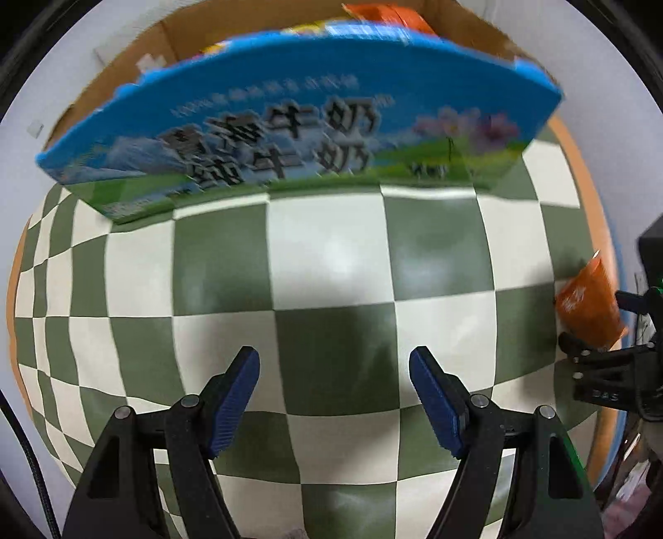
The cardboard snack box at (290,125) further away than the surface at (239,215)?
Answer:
No
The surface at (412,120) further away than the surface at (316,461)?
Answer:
No
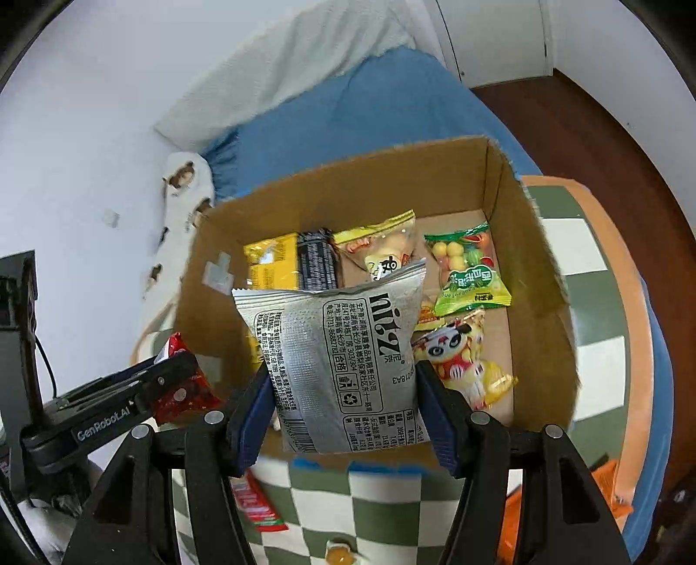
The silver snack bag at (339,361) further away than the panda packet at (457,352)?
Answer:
No
